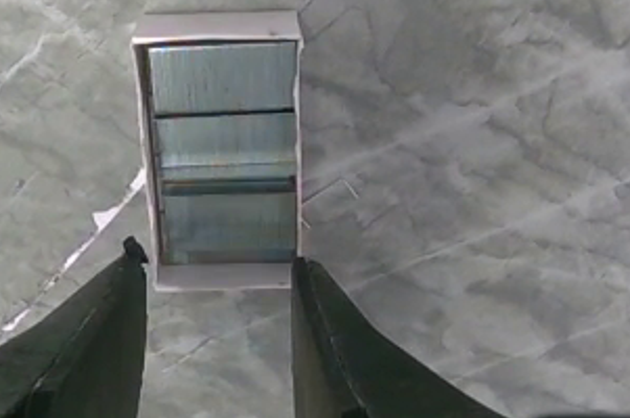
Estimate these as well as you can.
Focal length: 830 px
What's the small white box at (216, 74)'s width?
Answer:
2.9 cm
